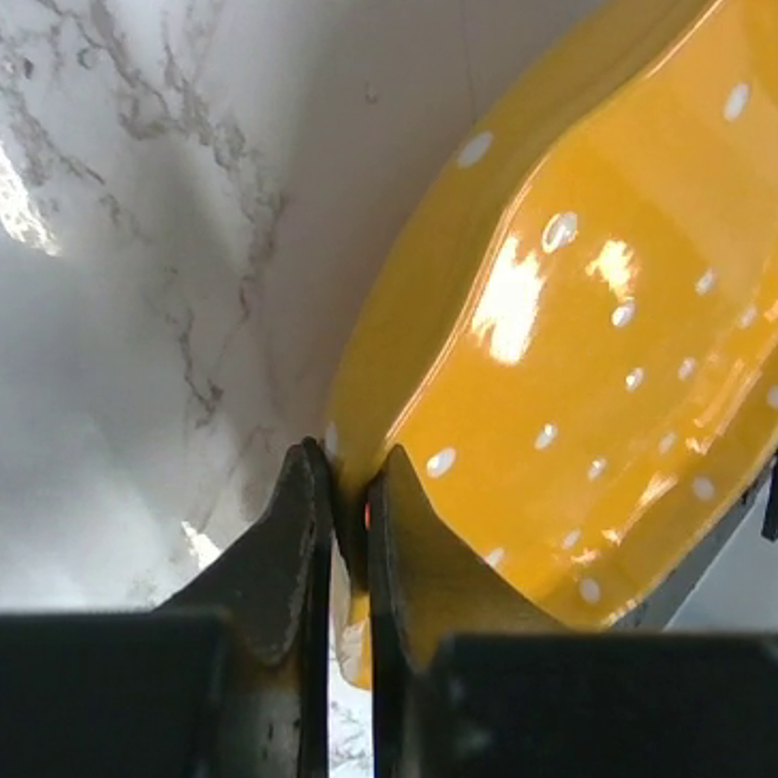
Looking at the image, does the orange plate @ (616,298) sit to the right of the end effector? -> Yes
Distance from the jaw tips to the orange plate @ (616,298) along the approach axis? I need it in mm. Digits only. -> 44
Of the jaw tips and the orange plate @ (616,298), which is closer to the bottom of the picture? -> The jaw tips
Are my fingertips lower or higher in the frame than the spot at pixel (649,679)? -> Higher
